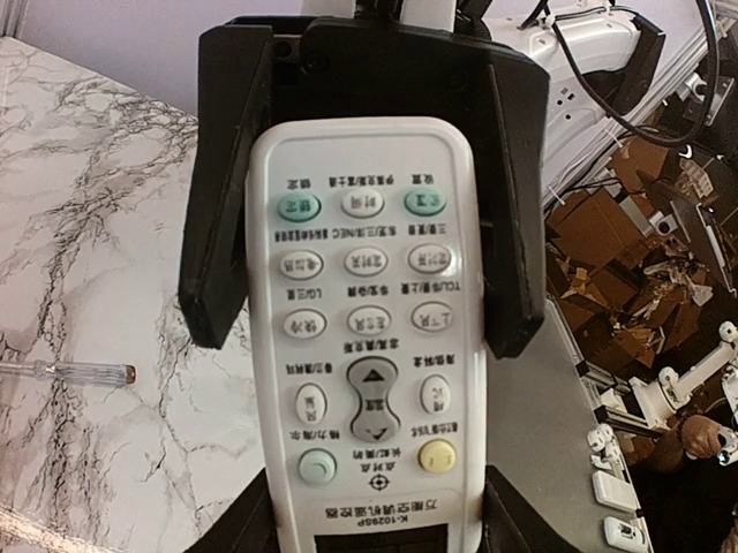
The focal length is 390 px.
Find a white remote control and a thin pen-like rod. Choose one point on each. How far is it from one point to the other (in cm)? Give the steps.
White remote control: pixel (369, 334), depth ≈ 7.4 cm
Thin pen-like rod: pixel (69, 371), depth ≈ 20.4 cm
Offset across the image ≈ 21.3 cm
Depth offset = 20.4 - 7.4 = 13.0 cm
Distance = √(offset across the image² + depth offset²) = √(21.3² + 13.0²) = 25.0 cm
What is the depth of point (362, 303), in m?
0.07
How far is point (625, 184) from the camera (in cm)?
62.9
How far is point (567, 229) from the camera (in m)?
2.15
